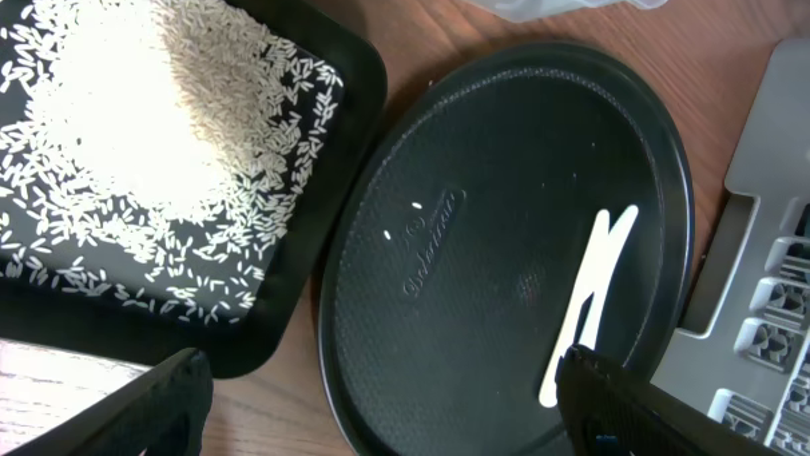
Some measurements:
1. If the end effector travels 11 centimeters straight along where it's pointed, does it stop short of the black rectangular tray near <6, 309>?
Nope
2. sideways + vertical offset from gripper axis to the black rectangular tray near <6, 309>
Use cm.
17.4 centimeters to the left, 5.4 centimeters down
